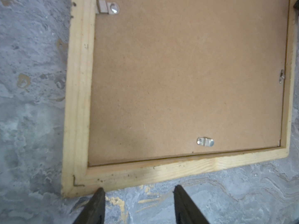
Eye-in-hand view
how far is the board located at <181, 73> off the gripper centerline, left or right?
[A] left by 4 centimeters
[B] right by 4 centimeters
B
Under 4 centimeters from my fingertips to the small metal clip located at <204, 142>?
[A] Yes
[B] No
B
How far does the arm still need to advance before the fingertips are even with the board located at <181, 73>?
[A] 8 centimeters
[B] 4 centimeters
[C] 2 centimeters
A
